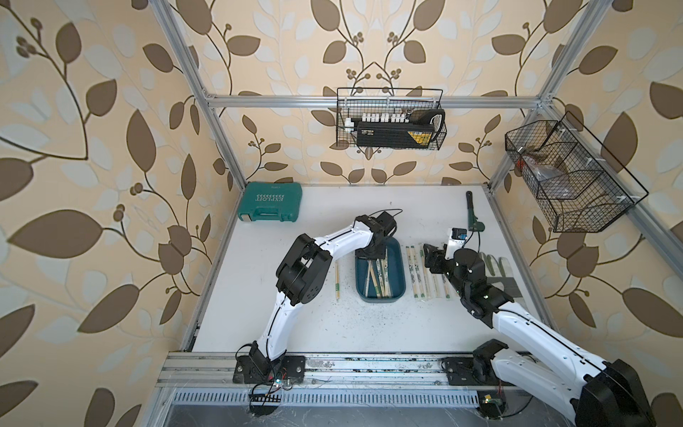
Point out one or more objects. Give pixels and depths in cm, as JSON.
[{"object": "black power supply box", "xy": [370, 135], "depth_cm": 85.1}, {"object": "plastic bag in basket", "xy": [542, 170], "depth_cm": 74.6}, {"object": "green plastic tool case", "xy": [280, 201], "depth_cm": 111.0}]
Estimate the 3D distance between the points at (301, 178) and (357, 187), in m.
0.271
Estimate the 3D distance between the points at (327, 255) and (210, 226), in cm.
67.4
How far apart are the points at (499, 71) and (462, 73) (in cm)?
12.1
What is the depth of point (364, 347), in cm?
80.1
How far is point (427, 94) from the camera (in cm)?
92.1
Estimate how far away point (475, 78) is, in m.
0.880
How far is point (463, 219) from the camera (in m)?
1.110
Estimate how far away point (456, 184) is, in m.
1.257
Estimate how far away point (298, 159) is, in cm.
115.0
